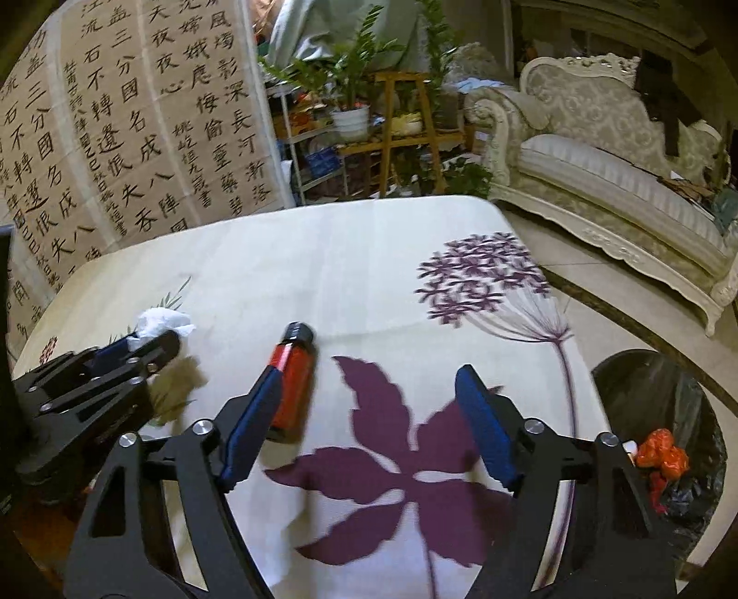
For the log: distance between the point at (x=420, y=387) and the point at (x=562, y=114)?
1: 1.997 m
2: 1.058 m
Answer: 1
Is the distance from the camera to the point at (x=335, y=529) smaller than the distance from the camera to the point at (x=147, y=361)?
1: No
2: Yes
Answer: 2
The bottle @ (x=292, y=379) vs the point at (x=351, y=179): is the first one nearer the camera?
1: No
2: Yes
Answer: 2
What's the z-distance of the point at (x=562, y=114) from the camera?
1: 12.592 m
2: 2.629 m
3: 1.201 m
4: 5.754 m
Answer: 3
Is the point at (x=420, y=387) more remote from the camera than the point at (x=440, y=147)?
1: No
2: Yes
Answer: 1
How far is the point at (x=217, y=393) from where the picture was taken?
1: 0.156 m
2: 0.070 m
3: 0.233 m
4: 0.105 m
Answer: 1
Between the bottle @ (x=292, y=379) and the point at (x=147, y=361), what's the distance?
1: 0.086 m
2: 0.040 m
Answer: 1
